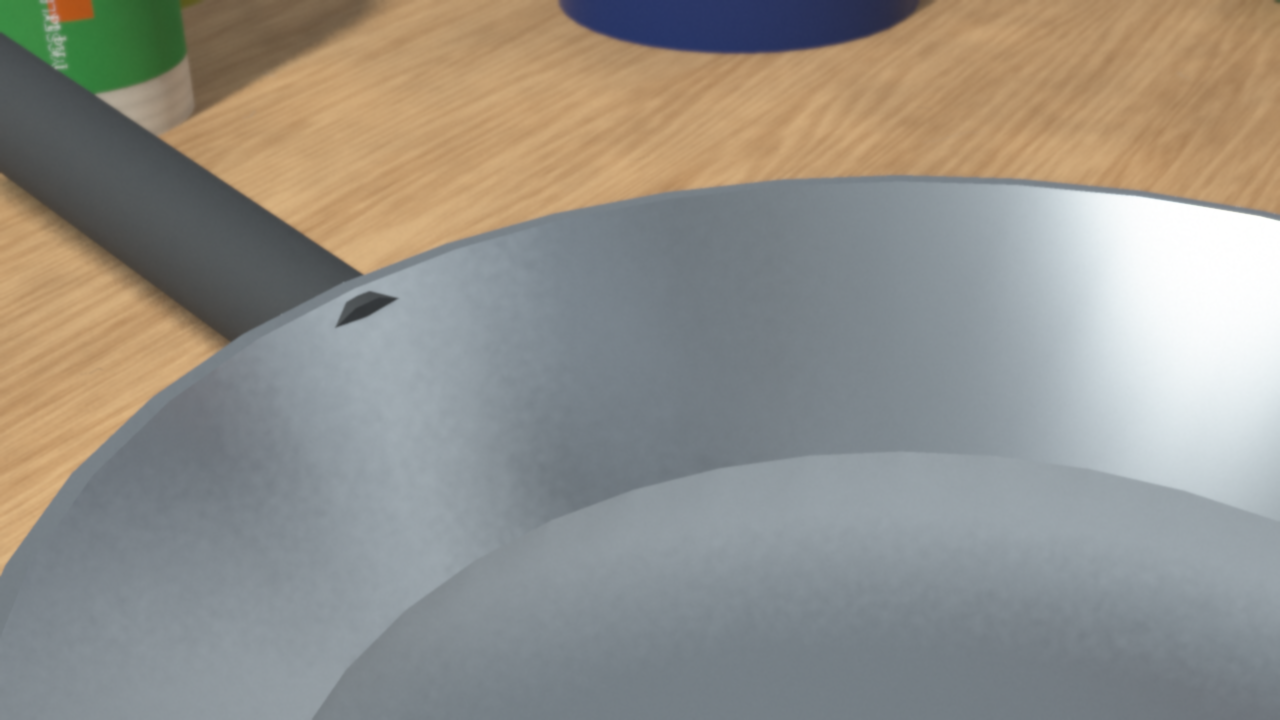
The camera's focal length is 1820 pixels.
I want to know how far the spot at (1185,542) is from the camera. Use inches. Answer: Around 11.6 inches.
Which object has the greater depth, the spot at (11,122) or the spot at (85,682)? Answer: It would be the spot at (11,122).
In this picture, how far from the camera is the spot at (79,193) in inches? Answer: Somewhere near 12.4 inches.
Quick check: how far is the spot at (1185,542) from the spot at (85,682) in inches? Answer: About 6.8 inches.
The spot at (885,178) is further than the spot at (346,636) by how much in inches? Answer: It's 2.0 inches deeper.
